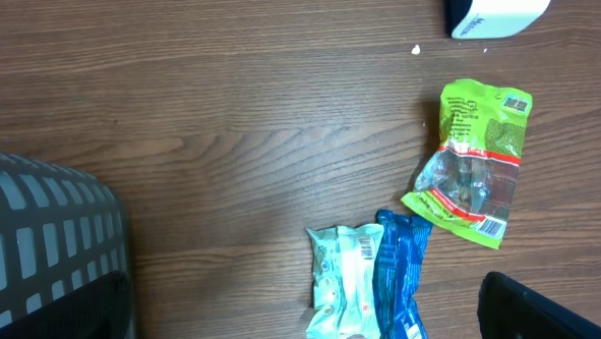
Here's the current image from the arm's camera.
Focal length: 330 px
Looking through the camera, the point at (x=459, y=198) is about 0.363 m away.
Of the point at (x=594, y=304) and the point at (x=28, y=112), the one nearer the lens is the point at (x=28, y=112).
The point at (x=70, y=271) appears at a camera distance of 0.217 m.
The camera sees the point at (x=290, y=32) at a depth of 0.380 m.
